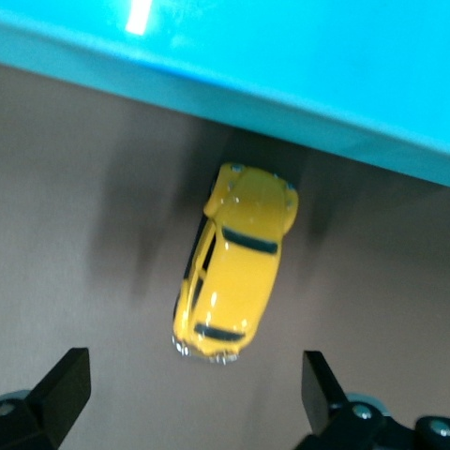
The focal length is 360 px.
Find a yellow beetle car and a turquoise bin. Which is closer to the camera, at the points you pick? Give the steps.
Yellow beetle car: at (251, 208), depth ≈ 18.6 cm
Turquoise bin: at (401, 86), depth ≈ 22.3 cm
Depths: 18.6 < 22.3
Closer: yellow beetle car
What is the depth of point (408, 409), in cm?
25.0
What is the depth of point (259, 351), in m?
0.23
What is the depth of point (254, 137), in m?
0.21
